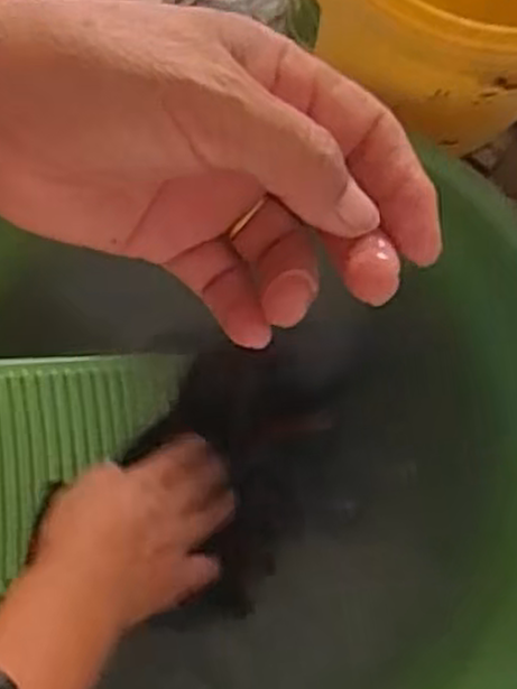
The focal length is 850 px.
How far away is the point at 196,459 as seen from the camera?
0.594m

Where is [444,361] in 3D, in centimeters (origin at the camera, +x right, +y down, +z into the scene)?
(13.1, 1.0, 61.8)

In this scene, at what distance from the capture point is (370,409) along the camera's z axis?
24.49 inches

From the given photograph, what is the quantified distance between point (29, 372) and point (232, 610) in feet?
0.707

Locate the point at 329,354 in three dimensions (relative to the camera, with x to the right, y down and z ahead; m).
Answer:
(0.050, 0.005, 0.633)

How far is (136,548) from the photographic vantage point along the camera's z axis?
50.1 centimetres

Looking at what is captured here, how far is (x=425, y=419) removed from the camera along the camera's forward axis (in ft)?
2.024

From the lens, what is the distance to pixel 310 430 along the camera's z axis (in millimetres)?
624

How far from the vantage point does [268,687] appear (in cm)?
58.0

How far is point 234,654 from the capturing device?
589 millimetres

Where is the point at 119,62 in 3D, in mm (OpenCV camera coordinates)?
(-34, -69, 201)

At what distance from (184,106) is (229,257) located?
77 millimetres

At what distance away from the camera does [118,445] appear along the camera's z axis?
59.7 centimetres

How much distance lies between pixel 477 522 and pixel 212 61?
45.7cm

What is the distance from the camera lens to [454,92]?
572mm
